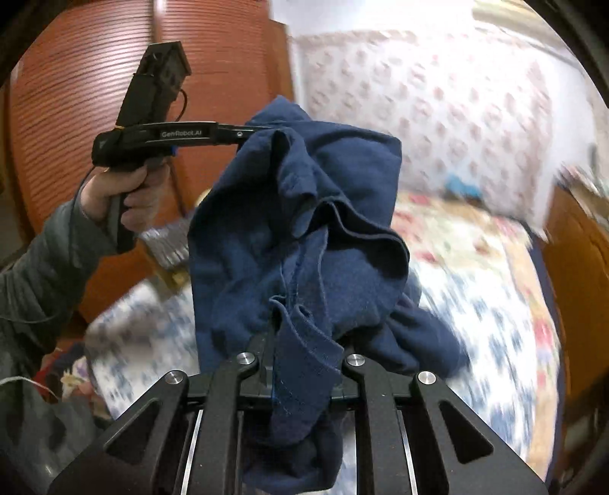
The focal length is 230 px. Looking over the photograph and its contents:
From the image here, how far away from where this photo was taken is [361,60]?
1.45m

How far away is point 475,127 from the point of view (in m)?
1.24

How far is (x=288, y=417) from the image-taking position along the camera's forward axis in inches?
2.82

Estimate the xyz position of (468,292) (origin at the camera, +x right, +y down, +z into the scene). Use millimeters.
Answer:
(524, 121, 575)

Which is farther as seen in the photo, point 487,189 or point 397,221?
point 487,189

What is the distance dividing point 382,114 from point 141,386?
2.17 m

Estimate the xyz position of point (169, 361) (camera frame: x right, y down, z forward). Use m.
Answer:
(-0.171, 0.146, 0.258)

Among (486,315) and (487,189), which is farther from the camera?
(487,189)

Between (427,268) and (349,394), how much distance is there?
799mm

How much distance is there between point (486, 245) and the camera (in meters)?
0.82

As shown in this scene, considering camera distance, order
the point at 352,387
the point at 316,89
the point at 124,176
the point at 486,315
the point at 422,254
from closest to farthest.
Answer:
the point at 352,387
the point at 124,176
the point at 486,315
the point at 422,254
the point at 316,89

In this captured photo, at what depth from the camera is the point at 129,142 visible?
154mm

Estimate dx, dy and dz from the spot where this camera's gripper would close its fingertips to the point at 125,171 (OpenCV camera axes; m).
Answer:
(-0.176, -0.119, 0.052)

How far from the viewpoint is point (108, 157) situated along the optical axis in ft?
0.52

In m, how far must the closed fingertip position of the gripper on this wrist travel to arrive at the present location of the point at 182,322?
0.27

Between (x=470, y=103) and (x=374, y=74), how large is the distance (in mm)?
834

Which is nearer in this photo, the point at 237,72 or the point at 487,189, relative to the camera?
the point at 237,72

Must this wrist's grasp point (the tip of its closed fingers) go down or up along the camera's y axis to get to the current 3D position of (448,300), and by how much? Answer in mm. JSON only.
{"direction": "down", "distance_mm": 101}

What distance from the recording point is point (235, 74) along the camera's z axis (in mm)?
894

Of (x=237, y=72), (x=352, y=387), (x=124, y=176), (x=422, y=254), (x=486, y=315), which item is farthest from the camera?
(x=237, y=72)

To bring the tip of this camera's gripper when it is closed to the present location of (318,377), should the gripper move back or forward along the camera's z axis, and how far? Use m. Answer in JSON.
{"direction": "back", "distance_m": 0.057}

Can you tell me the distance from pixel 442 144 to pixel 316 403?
2068 mm

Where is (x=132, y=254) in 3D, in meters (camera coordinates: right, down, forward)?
(-0.683, 0.009, 0.799)

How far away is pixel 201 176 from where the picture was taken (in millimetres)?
952

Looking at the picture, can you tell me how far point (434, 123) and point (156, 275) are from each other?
6.688 feet

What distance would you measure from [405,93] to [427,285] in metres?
1.68

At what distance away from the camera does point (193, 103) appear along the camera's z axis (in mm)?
792
